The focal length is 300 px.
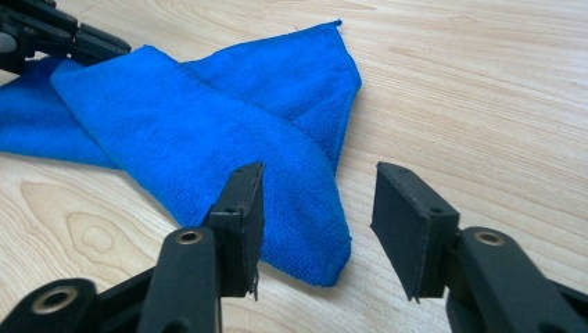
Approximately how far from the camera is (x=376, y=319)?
0.129 meters

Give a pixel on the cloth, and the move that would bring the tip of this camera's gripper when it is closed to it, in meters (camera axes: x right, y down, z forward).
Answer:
(208, 110), offset (-0.065, -0.043, 0.086)

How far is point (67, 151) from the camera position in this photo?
0.690 feet

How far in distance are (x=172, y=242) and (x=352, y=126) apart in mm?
150

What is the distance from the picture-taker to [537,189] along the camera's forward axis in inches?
5.96

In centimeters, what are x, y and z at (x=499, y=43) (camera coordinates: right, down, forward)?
(15.3, -9.0, 22.1)

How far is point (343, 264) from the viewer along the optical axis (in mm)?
138

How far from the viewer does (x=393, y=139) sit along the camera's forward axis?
0.602ft

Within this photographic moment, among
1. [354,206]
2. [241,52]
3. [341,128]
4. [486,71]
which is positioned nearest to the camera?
[354,206]

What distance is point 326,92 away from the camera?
204 millimetres

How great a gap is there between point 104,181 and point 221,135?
0.087 meters

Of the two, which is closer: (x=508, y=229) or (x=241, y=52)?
(x=508, y=229)

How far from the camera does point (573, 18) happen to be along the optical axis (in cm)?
22.4

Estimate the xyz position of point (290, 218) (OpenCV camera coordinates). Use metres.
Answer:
(-0.001, 0.025, 0.145)

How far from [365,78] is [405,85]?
2.9 cm

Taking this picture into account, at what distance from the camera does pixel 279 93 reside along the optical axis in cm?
21.5

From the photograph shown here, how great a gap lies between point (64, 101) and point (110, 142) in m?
0.066

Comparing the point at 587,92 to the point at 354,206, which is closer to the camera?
the point at 354,206
